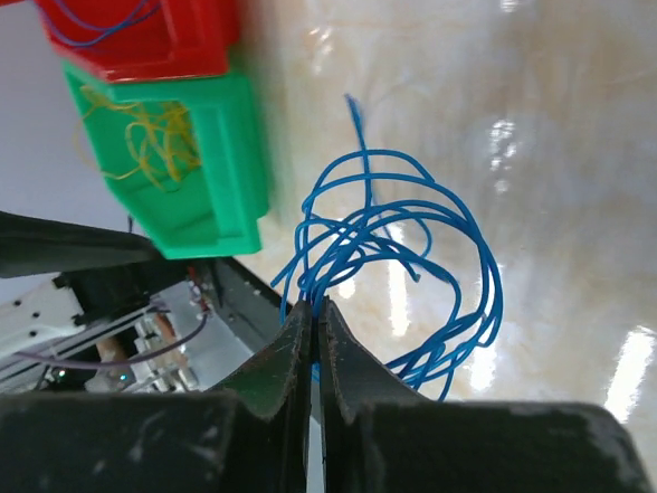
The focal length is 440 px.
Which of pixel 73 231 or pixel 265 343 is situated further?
pixel 265 343

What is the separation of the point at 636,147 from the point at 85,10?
363mm

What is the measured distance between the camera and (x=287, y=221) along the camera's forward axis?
0.317m

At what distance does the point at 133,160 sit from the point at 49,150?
1.444ft

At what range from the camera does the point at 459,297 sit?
0.199 m

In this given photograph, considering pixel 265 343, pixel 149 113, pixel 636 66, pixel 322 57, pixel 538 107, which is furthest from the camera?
pixel 265 343

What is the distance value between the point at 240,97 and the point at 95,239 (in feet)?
0.457

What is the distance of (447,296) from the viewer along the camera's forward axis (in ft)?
0.693

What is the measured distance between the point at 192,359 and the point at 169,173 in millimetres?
697

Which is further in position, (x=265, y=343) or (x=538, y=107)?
(x=265, y=343)

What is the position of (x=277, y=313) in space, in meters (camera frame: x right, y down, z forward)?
(-0.047, 0.063, 0.408)

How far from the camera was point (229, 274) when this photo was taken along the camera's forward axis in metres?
0.476

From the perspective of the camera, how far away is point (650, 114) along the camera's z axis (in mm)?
116

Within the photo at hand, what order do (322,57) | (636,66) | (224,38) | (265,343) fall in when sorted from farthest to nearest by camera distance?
(265,343) > (224,38) > (322,57) > (636,66)

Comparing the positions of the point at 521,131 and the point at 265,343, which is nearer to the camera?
the point at 521,131

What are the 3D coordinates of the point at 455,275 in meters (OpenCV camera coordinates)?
(0.058, 0.013, 0.201)

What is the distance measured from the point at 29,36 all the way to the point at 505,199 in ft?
2.449

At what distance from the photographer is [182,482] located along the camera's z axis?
3.0cm

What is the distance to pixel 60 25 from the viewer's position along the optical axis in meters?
0.314

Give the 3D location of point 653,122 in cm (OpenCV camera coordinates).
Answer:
(8.7, -3.3, 11.6)

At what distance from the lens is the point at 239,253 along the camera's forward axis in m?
0.306

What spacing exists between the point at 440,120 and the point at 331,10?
0.241 feet

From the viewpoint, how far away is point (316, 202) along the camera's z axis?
272 millimetres
